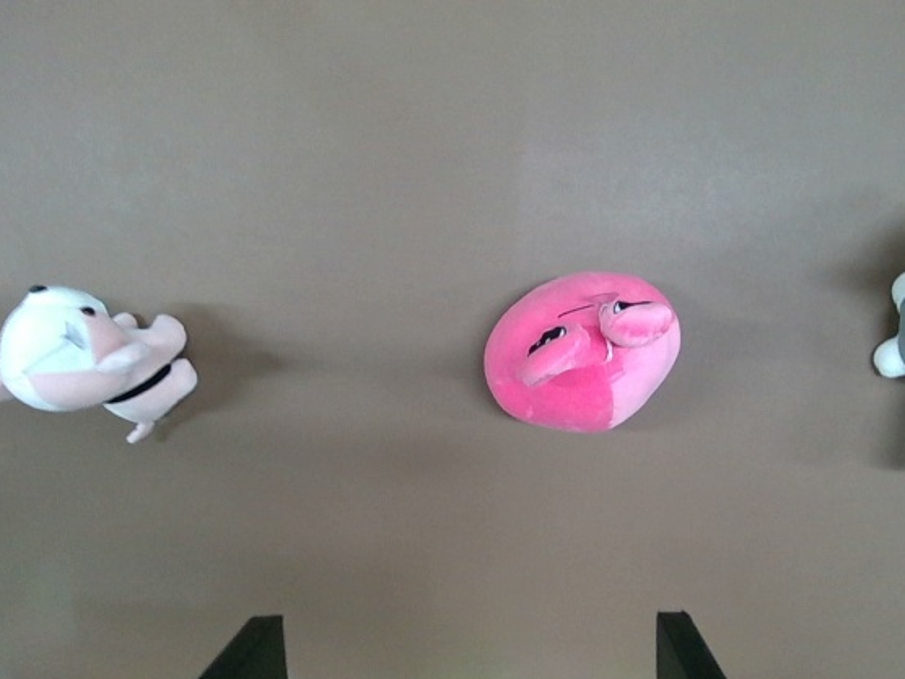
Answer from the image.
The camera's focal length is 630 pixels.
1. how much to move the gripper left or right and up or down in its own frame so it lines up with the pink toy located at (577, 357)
right: 6.4 centimetres / up: 4.9 centimetres
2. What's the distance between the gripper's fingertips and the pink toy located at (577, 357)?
approx. 35.2 centimetres
